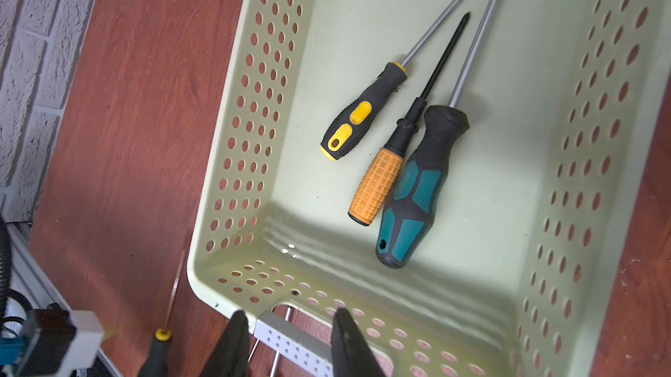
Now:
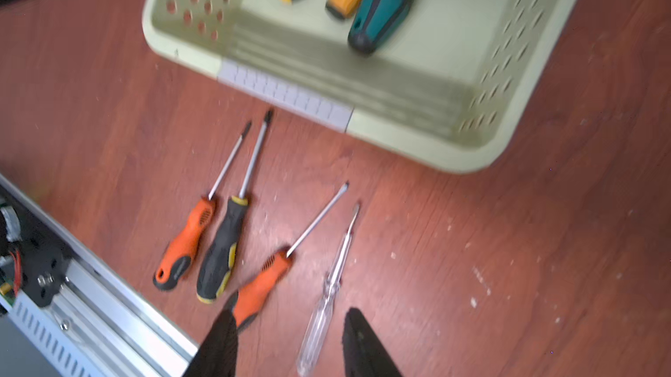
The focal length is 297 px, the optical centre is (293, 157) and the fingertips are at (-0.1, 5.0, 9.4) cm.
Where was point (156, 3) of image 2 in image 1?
[197, 249]
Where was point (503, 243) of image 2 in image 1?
out of view
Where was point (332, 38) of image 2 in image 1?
[362, 238]
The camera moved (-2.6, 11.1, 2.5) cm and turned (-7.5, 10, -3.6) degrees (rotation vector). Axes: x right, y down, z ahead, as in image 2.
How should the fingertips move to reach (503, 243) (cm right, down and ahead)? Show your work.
In image 1: out of view, so can't triangulate
Estimated depth ≈ 19.4 cm
Right of the camera ≈ 13.8 cm
Down from the camera ≈ 5.3 cm
Offset = (right, down, depth) − fingertips = (13.8, 5.3, 19.4) − (-0.1, 5.0, 9.4) = (13.9, 0.3, 10.0) cm
Is that point where the fingertips would close? no
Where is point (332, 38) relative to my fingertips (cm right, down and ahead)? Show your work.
In image 1: (362, 238)
Lens distortion: small, but non-square pixels can throw off triangulation
Estimated depth ≈ 22.7 cm
Right of the camera ≈ 3.0 cm
Down from the camera ≈ -8.6 cm
Offset = (right, down, depth) − fingertips = (3.0, -8.6, 22.7) − (-0.1, 5.0, 9.4) = (3.1, -13.6, 13.3) cm
Is that point where the fingertips would close? no
